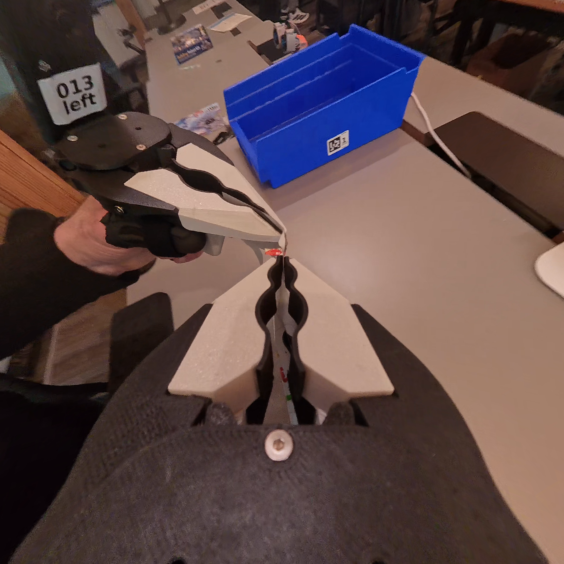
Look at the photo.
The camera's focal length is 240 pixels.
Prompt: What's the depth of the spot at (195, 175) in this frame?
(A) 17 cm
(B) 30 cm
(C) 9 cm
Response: A

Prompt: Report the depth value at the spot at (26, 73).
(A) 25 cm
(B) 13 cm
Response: B

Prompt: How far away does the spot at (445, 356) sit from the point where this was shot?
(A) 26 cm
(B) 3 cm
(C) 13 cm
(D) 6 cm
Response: A

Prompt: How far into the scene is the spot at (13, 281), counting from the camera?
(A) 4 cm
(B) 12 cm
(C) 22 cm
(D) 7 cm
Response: C

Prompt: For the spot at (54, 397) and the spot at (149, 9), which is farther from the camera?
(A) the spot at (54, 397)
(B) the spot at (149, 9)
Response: B

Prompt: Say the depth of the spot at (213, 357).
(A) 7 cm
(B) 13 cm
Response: A

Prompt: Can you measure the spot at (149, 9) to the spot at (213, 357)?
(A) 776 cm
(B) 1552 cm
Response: A

